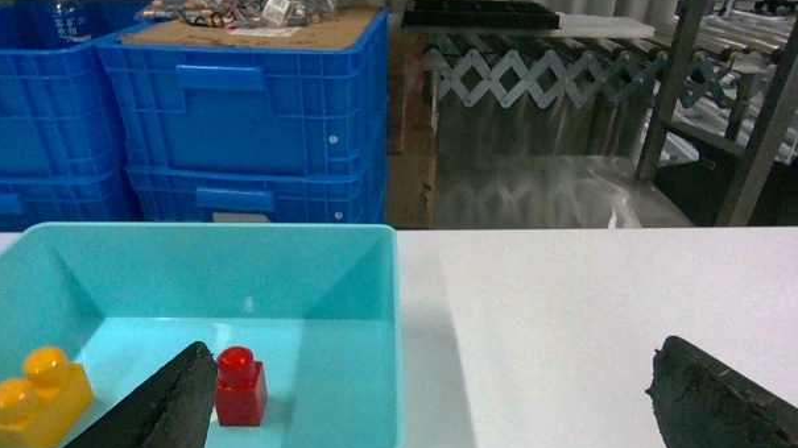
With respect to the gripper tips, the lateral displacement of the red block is 11.1 centimetres left.
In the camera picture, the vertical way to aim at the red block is down.
